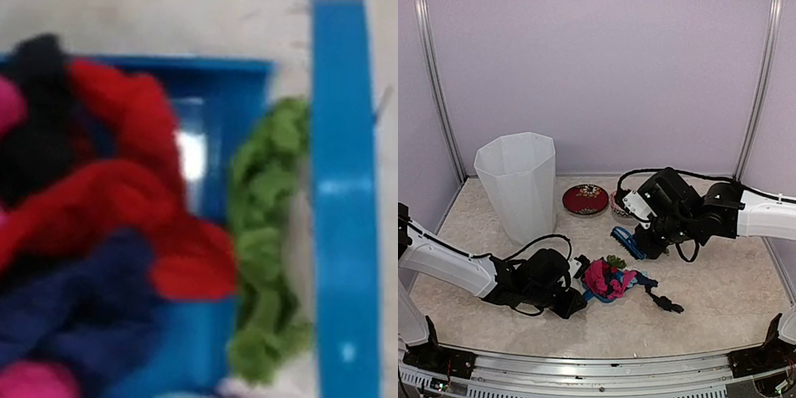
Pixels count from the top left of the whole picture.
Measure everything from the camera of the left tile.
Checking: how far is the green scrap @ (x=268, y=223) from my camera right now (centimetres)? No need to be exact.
25cm
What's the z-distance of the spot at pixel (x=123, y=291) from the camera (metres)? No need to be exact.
0.24m
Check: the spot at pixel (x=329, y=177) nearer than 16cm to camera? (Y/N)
Y
